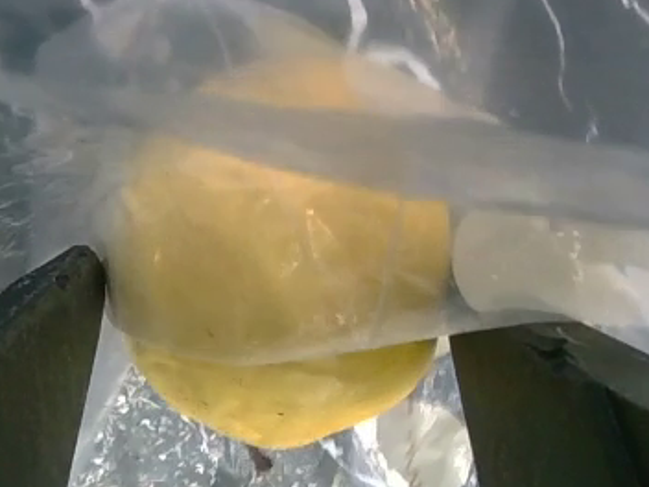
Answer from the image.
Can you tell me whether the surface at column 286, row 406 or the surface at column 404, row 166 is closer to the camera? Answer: The surface at column 286, row 406.
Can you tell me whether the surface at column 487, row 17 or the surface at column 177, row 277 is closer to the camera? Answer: The surface at column 177, row 277.
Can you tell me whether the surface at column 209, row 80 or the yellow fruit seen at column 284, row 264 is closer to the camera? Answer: The yellow fruit seen at column 284, row 264.
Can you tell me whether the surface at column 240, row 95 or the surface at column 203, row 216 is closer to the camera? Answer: The surface at column 203, row 216.
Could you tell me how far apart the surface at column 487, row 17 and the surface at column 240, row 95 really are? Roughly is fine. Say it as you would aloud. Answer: Seven centimetres.
